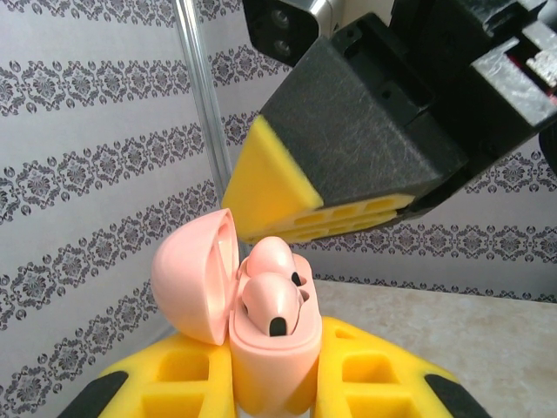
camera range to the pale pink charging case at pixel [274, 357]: 6.4 centimeters
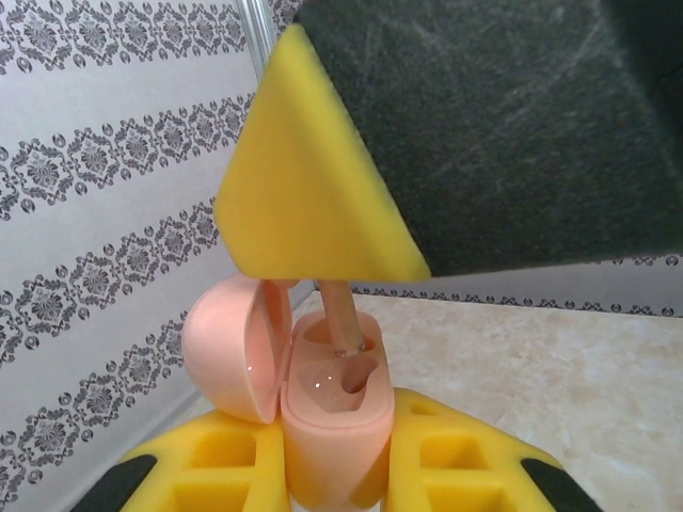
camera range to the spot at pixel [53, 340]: 46.4 centimeters
